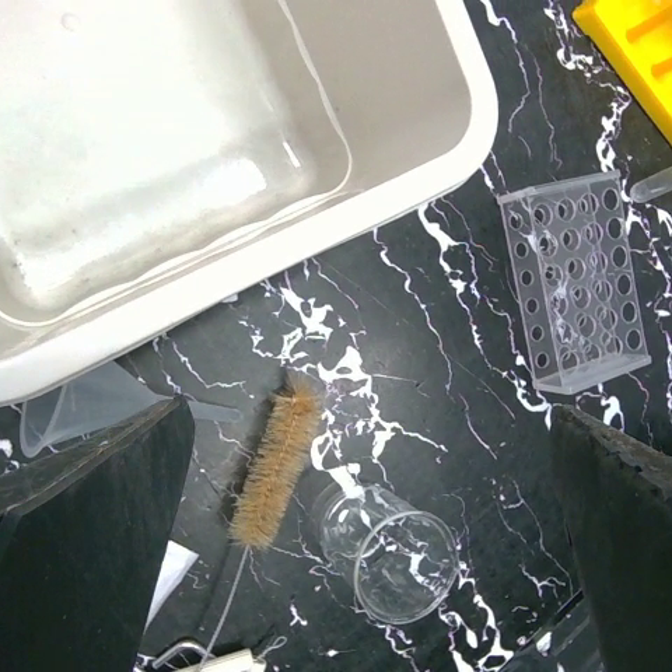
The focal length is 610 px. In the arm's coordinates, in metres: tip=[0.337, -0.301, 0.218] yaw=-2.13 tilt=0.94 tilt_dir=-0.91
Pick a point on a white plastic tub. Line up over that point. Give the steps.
White plastic tub: at (74, 160)
Spot straight below the gripper: (218, 368)
Offset right in the picture ≈ -0.071 m
Offset up in the picture ≈ 0.104 m
Picture right, in the arm's axes = (cos(yaw), sin(yaw)) = (cos(-2.13), sin(-2.13)) = (-0.531, -0.848)
Picture up, in the arm's axes = (-sin(yaw), cos(yaw)) = (0.848, -0.531)
Move = offset right × picture right + offset up × picture up = -0.071 × (-0.531, -0.848) + 0.104 × (0.848, -0.531) = (0.126, 0.005) m
Target = tip + move = (0.337, -0.301) + (0.126, 0.005) = (0.463, -0.296) m
Distance to move = √(0.126² + 0.005²) = 0.126 m
Lined up to begin with (within 0.02 m)? 0.126 ≥ 0.02, so no
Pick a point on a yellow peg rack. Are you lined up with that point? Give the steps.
Yellow peg rack: at (660, 49)
Spot straight below the gripper: (218, 368)
Offset right in the picture ≈ 0.307 m
Offset up in the picture ≈ 0.223 m
Picture right, in the arm's axes = (cos(yaw), sin(yaw)) = (cos(-2.13), sin(-2.13)) = (-0.531, -0.848)
Picture up, in the arm's axes = (-sin(yaw), cos(yaw)) = (0.848, -0.531)
Move = offset right × picture right + offset up × picture up = 0.307 × (-0.531, -0.848) + 0.223 × (0.848, -0.531) = (0.026, -0.379) m
Target = tip + move = (0.337, -0.301) + (0.026, -0.379) = (0.363, -0.680) m
Distance to move = √(0.026² + (-0.379)²) = 0.380 m
Lined up (within 0.02 m)? 0.380 ≥ 0.02, so no
